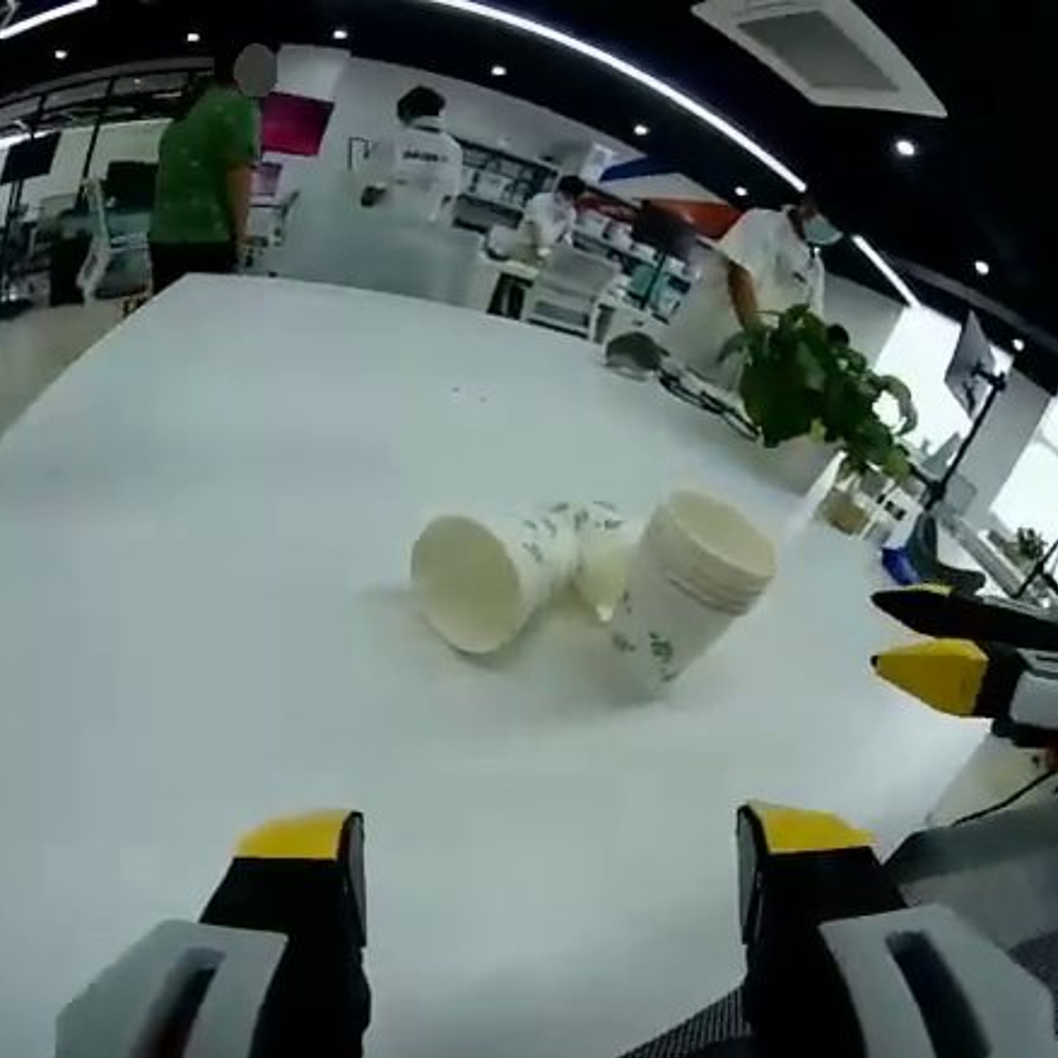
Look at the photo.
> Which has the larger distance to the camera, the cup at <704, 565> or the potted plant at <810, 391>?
The potted plant
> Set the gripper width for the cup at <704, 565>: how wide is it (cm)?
6.5 centimetres
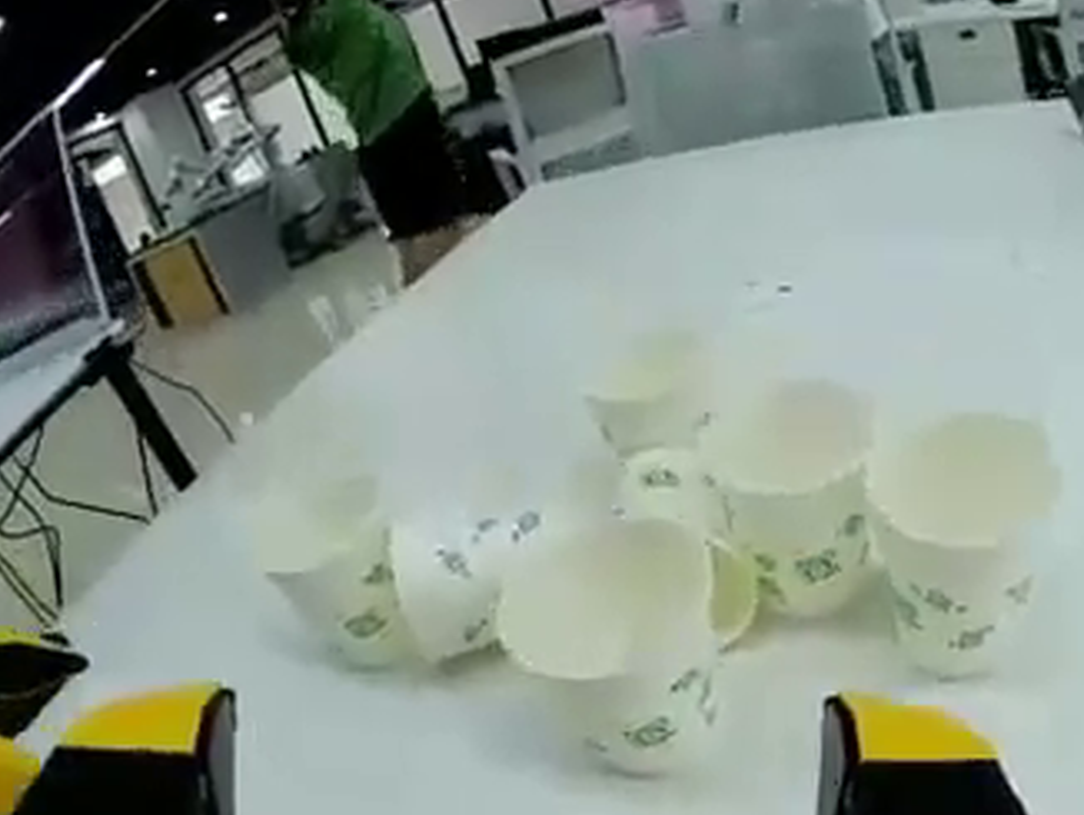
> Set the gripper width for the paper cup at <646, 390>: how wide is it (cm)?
5.4 centimetres
